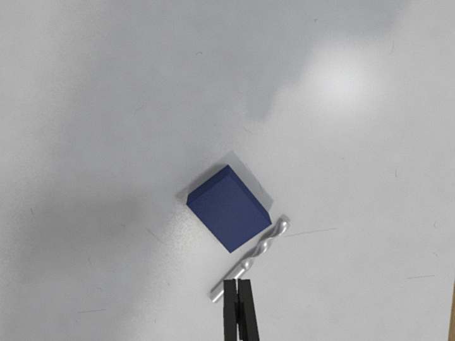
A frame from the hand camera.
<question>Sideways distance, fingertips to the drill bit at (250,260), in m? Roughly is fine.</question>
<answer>From here, 0.02 m to the right.</answer>
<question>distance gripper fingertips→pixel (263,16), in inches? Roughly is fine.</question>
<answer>About 7 in straight-line.</answer>
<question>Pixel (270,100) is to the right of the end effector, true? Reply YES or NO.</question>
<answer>YES.</answer>
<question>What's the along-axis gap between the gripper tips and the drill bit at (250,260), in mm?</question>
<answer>About 114 mm, forward only.</answer>
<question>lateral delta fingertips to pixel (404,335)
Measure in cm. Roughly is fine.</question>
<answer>Close to 16 cm to the right.</answer>
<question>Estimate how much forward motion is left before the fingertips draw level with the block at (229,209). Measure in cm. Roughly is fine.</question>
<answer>Approximately 10 cm.</answer>
